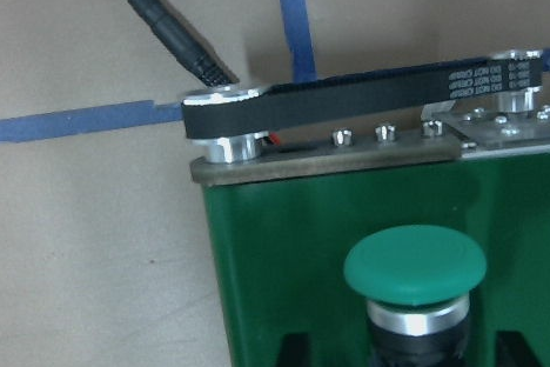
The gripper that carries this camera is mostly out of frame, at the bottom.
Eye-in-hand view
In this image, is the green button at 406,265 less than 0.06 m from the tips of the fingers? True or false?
True
